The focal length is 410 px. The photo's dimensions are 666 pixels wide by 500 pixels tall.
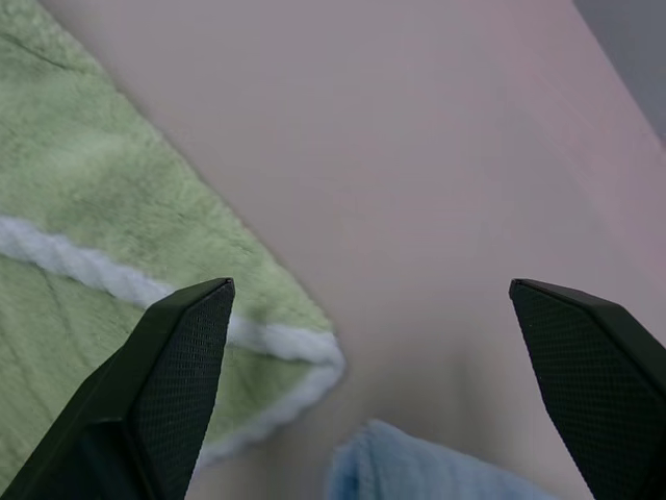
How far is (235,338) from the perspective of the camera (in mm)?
121

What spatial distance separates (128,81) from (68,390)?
0.295 feet

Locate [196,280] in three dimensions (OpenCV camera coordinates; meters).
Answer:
(-0.038, 0.009, 0.120)

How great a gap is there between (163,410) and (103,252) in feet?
0.205

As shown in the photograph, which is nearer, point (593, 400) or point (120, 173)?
point (593, 400)

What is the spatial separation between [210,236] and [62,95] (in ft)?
0.183

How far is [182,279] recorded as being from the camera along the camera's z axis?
11.8cm

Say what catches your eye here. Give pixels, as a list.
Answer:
- blue cloth (417, 468)

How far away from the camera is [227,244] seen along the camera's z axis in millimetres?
127

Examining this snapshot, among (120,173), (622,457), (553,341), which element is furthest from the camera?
(120,173)

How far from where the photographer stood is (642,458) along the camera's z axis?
6.0cm

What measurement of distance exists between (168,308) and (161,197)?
5.6cm

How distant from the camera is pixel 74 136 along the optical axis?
11.2cm

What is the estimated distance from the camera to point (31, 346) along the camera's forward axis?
10.0 centimetres

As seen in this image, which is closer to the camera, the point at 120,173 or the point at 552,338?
the point at 552,338

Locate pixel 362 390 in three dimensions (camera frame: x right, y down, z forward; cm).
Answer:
(1.2, 4.7, 13.7)

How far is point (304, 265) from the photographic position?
0.139 m

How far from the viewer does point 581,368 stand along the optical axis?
74mm
